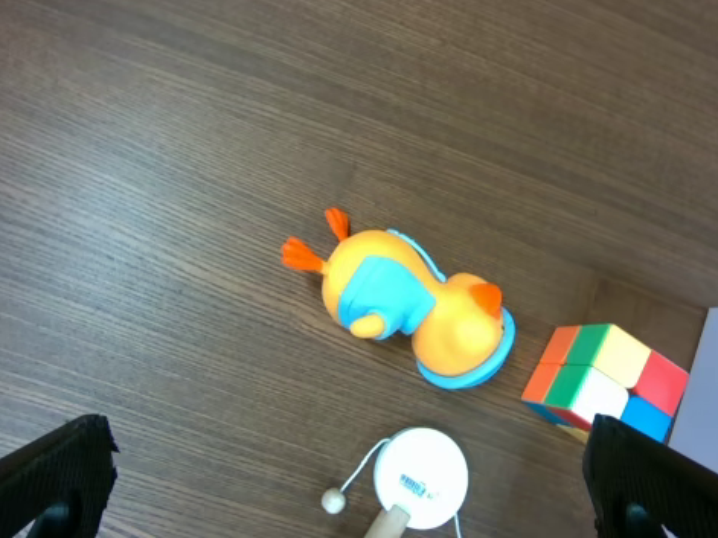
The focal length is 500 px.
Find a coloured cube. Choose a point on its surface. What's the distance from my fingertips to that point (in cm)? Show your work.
Where the fingertips would meet: at (345, 439), depth ≈ 9.5 cm
Coloured cube: at (660, 386), depth ≈ 24.1 cm
Forward = object depth − fingertip depth = 24.1 − 9.5 = 14.6 cm
Right of the fingertips ≈ 15.3 cm
Down from the fingertips ≈ 2.6 cm
Distance = √(forward² + right² + down²) = √(14.6² + 15.3² + 2.6²) = 21.3 cm
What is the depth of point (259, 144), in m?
0.286
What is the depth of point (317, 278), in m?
0.276
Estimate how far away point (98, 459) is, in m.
0.090
